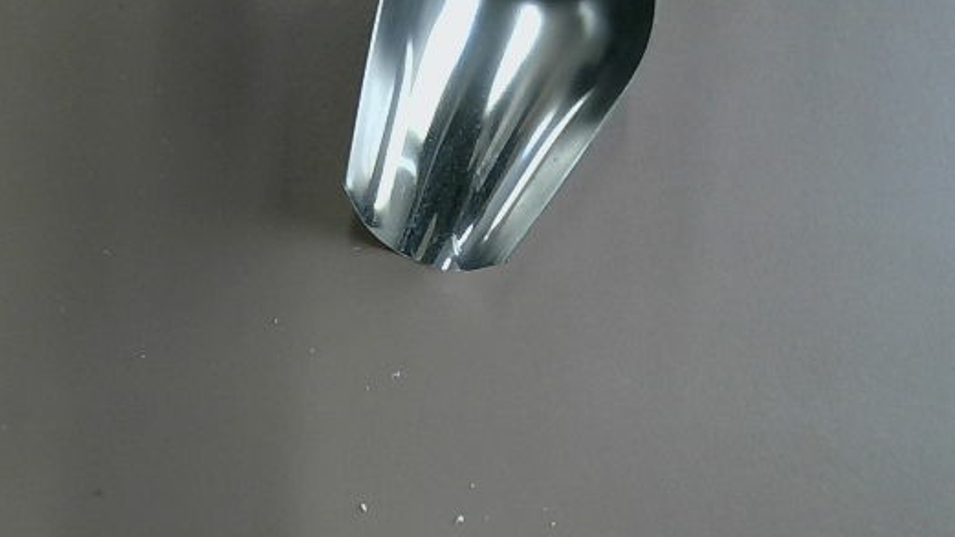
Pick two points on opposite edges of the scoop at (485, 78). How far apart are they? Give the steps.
Real size ≈ 9.2 cm
Edge pixels: (368, 55), (613, 103)
Size in pixels = √((613 - 368)² + (103 - 55)²) = 250 px
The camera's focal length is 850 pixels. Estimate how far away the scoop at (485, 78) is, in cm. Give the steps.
Distance = focal length · real size / size in pixels = 850 · 9.2 / 250 = 31.3 cm
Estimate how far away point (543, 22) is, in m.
0.315
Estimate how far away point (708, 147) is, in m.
0.345
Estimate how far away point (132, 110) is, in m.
0.336
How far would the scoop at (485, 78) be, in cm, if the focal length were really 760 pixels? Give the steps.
Distance = focal length · real size / size in pixels = 760 · 9.2 / 250 = 28.0 cm
